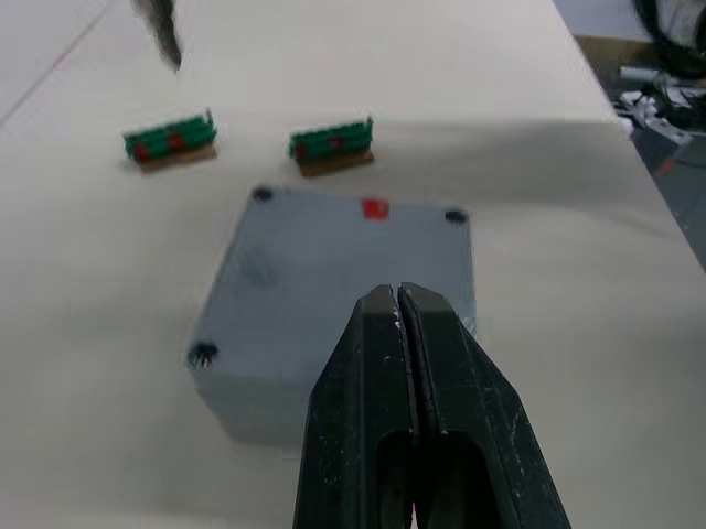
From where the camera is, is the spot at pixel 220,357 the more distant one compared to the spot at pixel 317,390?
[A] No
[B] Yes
B
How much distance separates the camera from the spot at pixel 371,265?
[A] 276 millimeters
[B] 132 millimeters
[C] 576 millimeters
B
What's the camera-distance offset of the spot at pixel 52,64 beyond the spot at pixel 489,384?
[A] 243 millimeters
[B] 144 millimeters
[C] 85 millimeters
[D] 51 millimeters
A
